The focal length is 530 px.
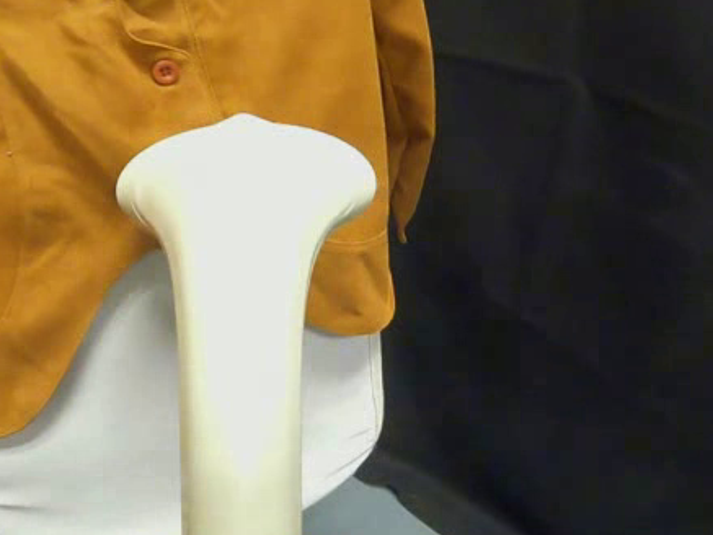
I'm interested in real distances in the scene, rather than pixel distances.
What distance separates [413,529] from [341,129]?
3.705ft

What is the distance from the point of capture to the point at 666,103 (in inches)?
19.81

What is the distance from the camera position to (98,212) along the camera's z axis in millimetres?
276

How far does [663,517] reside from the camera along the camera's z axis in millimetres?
638

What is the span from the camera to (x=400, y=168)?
1.472 feet

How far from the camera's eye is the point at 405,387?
3.398 ft

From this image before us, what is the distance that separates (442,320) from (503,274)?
0.561 ft

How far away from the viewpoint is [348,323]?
1.252ft

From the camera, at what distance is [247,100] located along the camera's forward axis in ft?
0.991

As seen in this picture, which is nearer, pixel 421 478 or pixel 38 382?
pixel 38 382

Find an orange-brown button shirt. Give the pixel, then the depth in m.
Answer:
(4, 48), 0.214 m

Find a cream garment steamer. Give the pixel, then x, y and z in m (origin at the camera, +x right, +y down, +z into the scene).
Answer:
(242, 374), at (-0.027, 0.030, 0.124)

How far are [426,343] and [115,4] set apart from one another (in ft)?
2.703

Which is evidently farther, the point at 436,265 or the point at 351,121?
the point at 436,265

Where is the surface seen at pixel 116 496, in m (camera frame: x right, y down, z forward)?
(-0.172, 0.194, 0.330)

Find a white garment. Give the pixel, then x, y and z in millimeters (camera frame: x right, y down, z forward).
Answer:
[103,454], at (-169, 145, 313)

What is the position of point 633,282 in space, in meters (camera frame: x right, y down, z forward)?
(0.359, 0.011, 0.622)

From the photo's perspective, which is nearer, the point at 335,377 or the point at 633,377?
the point at 335,377

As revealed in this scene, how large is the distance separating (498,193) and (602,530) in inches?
25.91

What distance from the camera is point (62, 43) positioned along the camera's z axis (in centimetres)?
23.1
